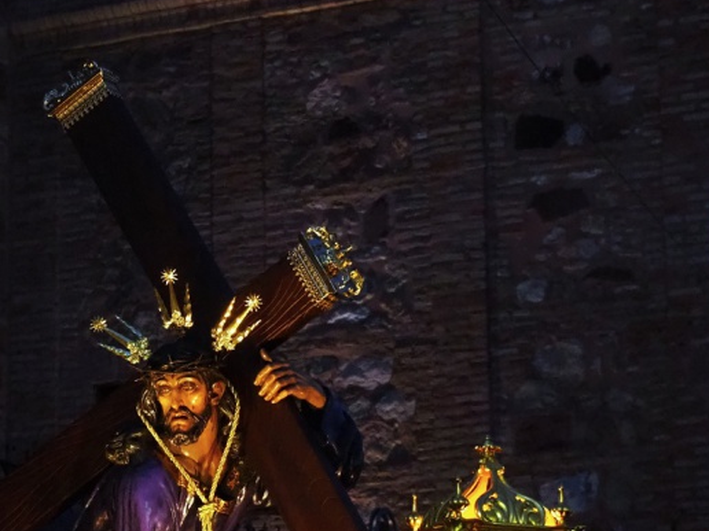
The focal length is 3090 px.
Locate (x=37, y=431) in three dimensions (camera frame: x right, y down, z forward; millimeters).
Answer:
(-2103, 1105, 20446)

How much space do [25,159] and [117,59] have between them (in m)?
0.96

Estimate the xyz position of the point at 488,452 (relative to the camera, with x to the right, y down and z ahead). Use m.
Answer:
(0.39, 0.54, 8.94)

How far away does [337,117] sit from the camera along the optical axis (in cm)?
2021

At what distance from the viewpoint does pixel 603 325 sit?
19.3m

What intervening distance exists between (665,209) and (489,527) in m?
10.8

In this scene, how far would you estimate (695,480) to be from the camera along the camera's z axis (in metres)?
18.8

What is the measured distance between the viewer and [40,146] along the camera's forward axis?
2117 centimetres

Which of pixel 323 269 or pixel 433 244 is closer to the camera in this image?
pixel 323 269

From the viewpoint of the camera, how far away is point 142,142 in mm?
10881

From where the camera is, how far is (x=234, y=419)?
1003 cm

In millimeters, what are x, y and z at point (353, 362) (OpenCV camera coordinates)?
(-4, 624, 19783)

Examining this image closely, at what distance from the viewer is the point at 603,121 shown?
19.6 meters

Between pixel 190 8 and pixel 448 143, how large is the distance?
2.11 metres

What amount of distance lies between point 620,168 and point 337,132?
191 cm

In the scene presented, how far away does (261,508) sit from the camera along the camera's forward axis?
10281mm

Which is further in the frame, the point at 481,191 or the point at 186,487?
the point at 481,191

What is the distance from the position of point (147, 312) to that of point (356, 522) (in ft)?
34.7

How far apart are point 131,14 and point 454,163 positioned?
8.56 ft

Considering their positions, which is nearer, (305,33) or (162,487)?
(162,487)

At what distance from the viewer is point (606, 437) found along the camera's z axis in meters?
19.1
